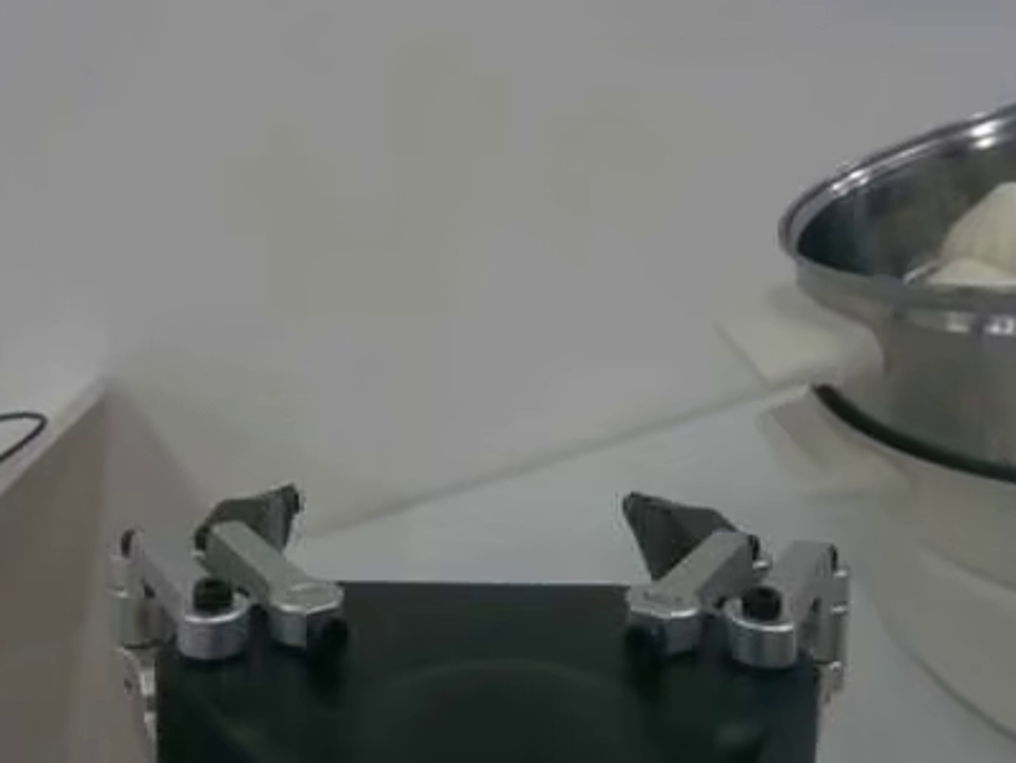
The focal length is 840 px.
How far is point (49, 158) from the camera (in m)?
0.694
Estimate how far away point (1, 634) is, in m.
0.807
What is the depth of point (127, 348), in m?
0.729
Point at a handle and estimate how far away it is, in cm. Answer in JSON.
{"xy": [801, 346], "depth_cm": 34.0}
